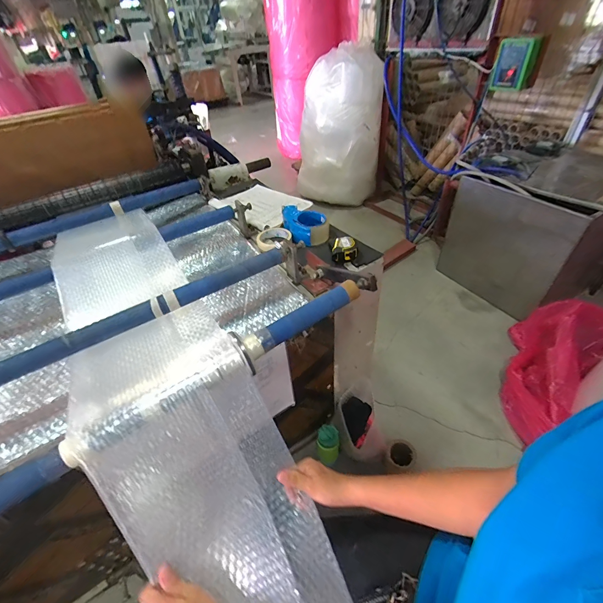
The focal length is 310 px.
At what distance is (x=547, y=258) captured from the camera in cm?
144.7

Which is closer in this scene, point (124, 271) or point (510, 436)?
point (124, 271)

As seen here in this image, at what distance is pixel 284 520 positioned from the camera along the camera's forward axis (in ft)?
1.52

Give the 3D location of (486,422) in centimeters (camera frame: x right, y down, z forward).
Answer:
(73.2, 47.8, 121.1)

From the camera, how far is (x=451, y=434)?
1187 millimetres

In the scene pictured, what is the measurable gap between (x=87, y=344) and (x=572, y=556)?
62.7 centimetres

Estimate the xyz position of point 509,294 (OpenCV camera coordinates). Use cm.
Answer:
(112.4, -4.0, 165.8)

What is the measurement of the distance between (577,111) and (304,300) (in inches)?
81.19

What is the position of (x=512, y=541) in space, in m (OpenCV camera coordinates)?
(0.178, 0.204, 0.260)

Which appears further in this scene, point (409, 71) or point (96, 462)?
point (409, 71)

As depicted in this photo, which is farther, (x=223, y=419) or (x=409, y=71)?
(x=409, y=71)

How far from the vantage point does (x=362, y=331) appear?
0.90m

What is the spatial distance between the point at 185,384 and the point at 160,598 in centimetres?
25.8

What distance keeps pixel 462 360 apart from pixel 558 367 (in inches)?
14.17

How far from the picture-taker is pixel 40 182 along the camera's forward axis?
96.5 cm

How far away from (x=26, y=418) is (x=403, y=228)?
88.32 inches

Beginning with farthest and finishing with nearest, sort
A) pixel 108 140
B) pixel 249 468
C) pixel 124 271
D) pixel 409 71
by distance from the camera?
pixel 409 71
pixel 108 140
pixel 124 271
pixel 249 468

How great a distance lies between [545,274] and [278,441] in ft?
5.59

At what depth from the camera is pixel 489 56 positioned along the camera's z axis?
133.7cm

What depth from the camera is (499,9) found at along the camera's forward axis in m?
1.37

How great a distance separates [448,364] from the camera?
1418 millimetres

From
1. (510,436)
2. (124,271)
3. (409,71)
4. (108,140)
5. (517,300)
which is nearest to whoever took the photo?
(124,271)

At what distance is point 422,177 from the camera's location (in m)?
2.44
